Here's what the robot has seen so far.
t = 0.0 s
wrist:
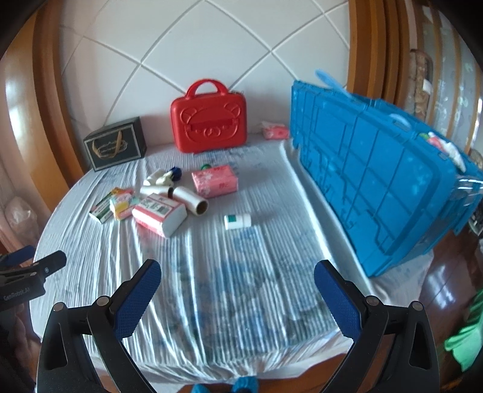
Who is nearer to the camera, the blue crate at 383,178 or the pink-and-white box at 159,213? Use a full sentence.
Of the blue crate at 383,178 and the pink-and-white box at 159,213, the camera is closer to the blue crate.
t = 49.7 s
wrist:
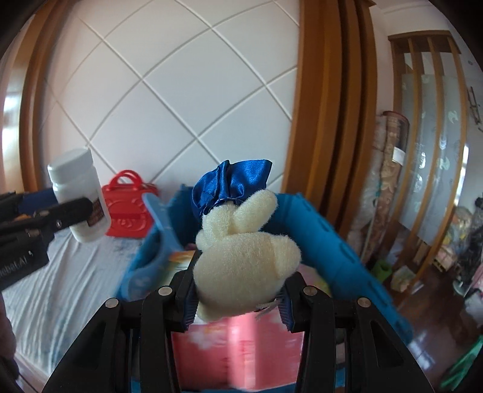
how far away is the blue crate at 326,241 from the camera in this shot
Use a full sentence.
The camera is separated from the blue crate at 326,241 by 15.9 inches.
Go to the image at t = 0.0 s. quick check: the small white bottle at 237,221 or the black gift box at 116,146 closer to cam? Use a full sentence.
Of the small white bottle at 237,221 and the black gift box at 116,146, the camera is closer to the small white bottle.
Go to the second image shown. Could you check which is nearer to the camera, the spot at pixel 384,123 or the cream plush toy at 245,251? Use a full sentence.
Between the spot at pixel 384,123 and the cream plush toy at 245,251, the one closer to the camera is the cream plush toy at 245,251.
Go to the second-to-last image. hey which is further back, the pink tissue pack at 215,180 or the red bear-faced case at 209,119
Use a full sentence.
Between the red bear-faced case at 209,119 and the pink tissue pack at 215,180, the one that lies farther from the camera is the red bear-faced case.
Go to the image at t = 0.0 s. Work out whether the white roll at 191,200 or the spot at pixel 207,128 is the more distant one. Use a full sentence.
Of the two, the white roll at 191,200 and the spot at pixel 207,128, the farther is the spot at pixel 207,128.
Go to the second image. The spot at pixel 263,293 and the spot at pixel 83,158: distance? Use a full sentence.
Measured point to point, the spot at pixel 263,293 and the spot at pixel 83,158 are 5.8 inches apart.
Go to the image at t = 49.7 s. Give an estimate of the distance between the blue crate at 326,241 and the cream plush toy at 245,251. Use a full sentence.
From the blue crate at 326,241 to the cream plush toy at 245,251 it is 15.3 inches.
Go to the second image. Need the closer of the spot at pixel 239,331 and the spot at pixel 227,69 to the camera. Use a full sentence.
In the comparison between the spot at pixel 239,331 and the spot at pixel 227,69, the closer to the camera is the spot at pixel 239,331.
